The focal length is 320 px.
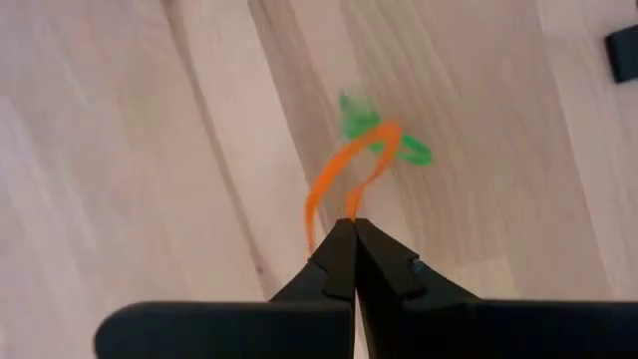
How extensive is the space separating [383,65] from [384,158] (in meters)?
0.05

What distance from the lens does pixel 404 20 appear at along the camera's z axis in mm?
169

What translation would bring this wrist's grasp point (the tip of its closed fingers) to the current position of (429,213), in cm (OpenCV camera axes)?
(5.0, -0.2, 7.0)

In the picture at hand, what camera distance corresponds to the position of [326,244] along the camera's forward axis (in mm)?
84

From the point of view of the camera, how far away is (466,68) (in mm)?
169

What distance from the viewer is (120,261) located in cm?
20.3

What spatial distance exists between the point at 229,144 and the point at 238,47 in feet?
0.18

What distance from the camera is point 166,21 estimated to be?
182 mm

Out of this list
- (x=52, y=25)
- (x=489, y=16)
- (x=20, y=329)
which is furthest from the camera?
(x=20, y=329)

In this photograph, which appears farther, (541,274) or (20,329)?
(20,329)

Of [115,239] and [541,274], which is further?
[115,239]

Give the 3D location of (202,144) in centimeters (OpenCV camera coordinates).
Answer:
(-6.9, -2.2, 18.8)

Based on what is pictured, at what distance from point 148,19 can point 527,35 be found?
207mm

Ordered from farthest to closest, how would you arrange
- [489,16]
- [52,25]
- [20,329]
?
[20,329] → [52,25] → [489,16]

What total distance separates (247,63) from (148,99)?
0.06 m

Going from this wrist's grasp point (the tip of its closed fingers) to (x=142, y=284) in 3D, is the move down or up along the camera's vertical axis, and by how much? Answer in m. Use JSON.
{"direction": "down", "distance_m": 0.046}

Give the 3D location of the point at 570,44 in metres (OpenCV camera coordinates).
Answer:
(0.126, -0.070, 0.162)

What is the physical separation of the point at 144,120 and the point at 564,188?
0.785ft

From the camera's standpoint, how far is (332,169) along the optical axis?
0.597 ft

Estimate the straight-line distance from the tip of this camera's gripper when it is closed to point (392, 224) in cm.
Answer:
7.9

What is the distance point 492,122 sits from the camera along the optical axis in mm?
170

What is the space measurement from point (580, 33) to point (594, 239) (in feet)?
0.35

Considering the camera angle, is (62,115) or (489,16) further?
(62,115)

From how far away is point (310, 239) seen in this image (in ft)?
0.62

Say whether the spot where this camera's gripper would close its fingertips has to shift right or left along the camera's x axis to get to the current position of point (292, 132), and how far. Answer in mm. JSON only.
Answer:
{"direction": "left", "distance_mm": 27}

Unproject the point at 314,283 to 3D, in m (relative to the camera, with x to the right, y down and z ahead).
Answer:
(-0.001, 0.020, 0.064)

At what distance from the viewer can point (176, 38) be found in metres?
0.18
